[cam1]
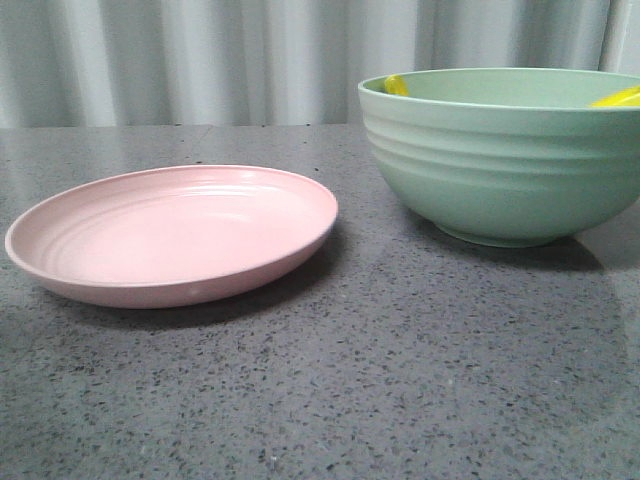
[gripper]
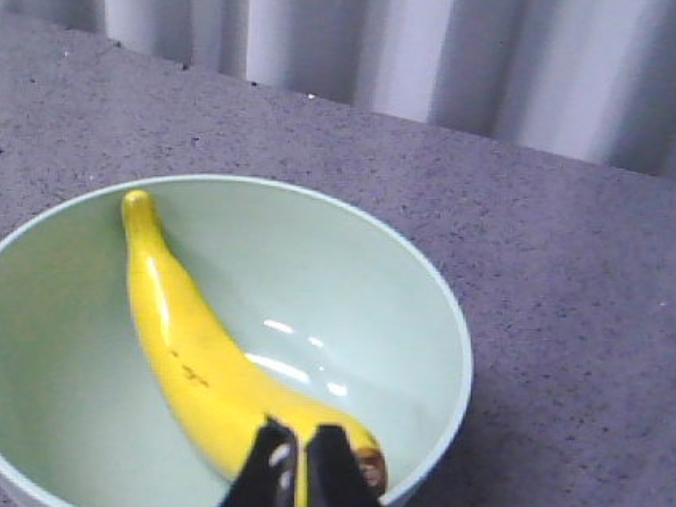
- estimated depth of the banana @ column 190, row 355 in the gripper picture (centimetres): 32.7
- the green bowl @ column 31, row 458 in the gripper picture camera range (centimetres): 29.2
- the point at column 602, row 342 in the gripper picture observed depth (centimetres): 45.2
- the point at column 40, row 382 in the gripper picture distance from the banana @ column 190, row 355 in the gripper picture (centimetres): 6.2
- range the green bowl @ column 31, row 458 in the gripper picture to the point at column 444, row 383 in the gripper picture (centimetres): 16.0
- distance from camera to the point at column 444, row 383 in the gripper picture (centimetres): 30.0
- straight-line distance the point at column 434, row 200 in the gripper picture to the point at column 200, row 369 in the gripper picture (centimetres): 27.4
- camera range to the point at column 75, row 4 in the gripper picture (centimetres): 69.4
